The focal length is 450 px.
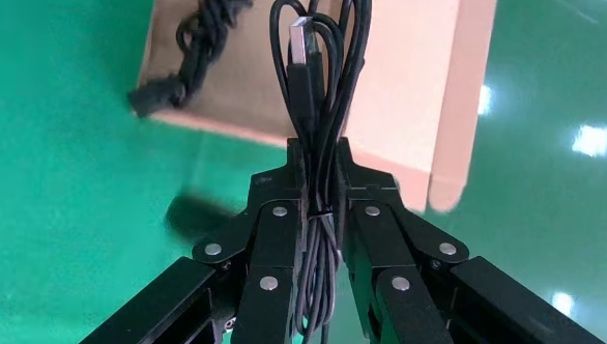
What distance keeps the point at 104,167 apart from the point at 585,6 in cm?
69.0

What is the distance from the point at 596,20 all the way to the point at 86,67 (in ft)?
2.306

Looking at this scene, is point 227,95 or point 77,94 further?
point 227,95

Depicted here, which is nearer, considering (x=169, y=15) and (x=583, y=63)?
(x=169, y=15)

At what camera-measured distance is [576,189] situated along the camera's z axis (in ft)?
2.208

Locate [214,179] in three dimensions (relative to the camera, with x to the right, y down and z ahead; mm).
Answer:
(-81, 7, 413)

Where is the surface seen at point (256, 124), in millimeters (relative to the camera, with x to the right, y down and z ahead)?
(-45, -45, 428)

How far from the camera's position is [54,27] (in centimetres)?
34.3

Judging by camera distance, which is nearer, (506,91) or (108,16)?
(108,16)

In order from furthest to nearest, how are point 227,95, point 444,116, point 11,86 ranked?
point 444,116
point 227,95
point 11,86

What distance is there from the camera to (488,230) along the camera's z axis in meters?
0.588

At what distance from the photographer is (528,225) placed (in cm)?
62.5

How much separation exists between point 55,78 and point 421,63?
1.235 ft

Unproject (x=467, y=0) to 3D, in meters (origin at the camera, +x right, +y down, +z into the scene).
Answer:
(0.201, -0.210, 0.547)

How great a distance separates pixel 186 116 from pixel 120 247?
0.125m

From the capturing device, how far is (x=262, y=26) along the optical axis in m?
0.424

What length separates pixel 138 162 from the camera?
381mm

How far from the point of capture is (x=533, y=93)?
61.4cm

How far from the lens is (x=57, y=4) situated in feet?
1.123

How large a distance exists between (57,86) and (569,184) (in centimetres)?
66.6

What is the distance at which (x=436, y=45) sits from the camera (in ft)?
1.733

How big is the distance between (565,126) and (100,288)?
2.065 feet

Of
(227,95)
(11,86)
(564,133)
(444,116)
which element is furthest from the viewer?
(564,133)
